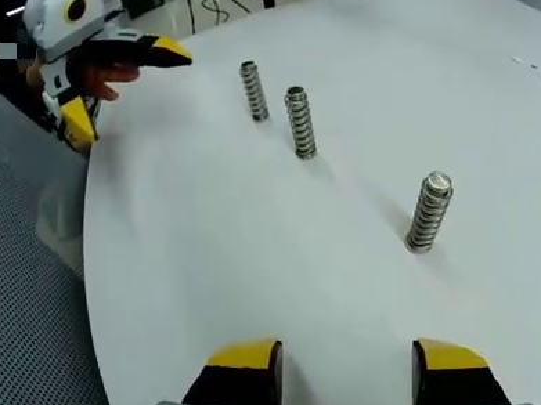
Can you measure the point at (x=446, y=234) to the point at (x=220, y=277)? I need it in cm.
14.4cm.

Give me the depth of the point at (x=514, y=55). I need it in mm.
291mm.

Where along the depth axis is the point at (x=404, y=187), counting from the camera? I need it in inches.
7.4in.

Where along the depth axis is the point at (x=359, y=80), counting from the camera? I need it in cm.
28.5cm.

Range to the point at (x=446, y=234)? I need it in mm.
157mm.

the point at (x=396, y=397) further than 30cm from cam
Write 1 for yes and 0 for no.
0

